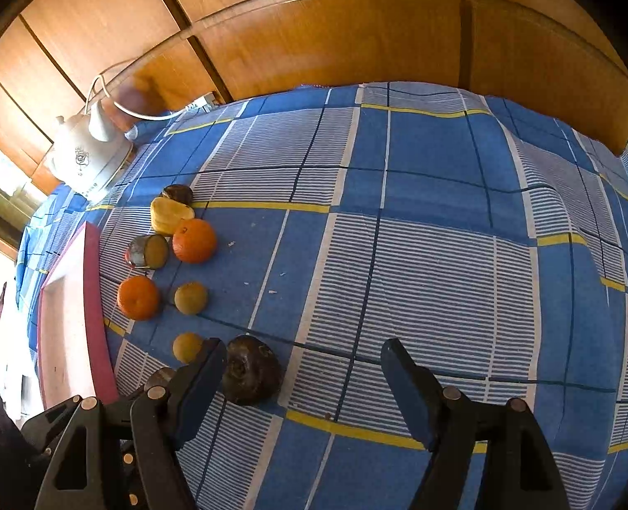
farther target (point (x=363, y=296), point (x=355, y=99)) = point (x=355, y=99)
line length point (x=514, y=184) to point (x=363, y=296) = 17.4 centimetres
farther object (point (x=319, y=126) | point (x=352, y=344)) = point (x=319, y=126)
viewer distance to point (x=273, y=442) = 13.0 centimetres
